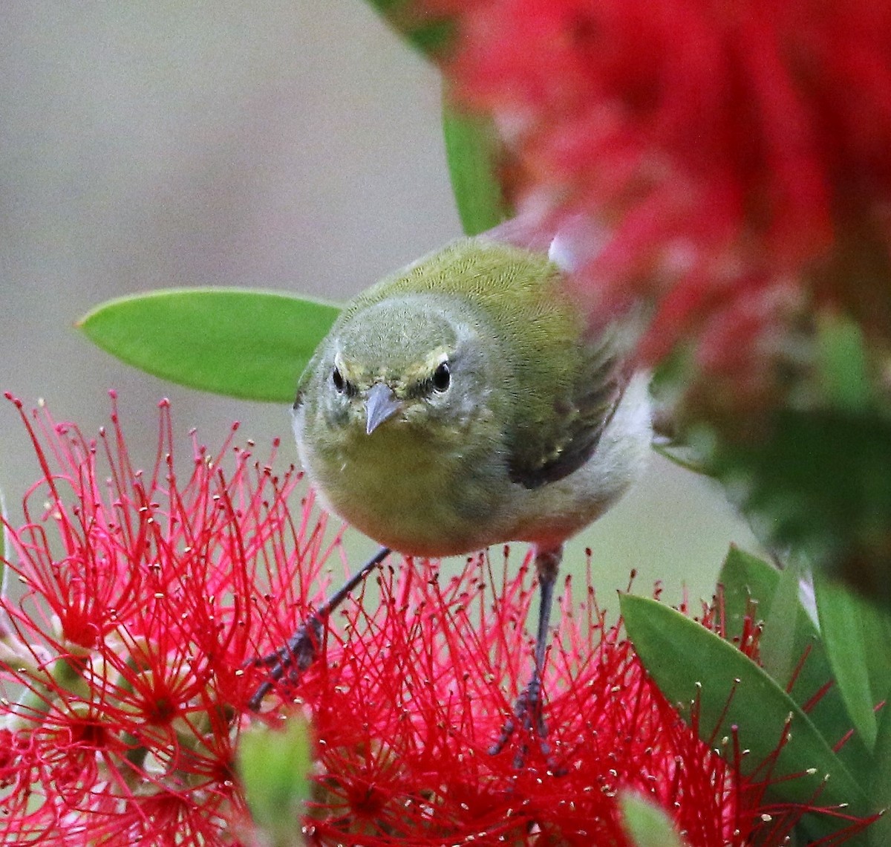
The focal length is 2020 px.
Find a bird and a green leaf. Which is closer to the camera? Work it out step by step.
Bird: at (471, 415), depth ≈ 30.2 cm
Green leaf: at (214, 338), depth ≈ 26.7 cm
Compare the depths: 26.7 < 30.2
Closer: green leaf
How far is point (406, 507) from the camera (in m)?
0.291
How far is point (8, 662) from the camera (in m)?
0.251
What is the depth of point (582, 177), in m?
0.167
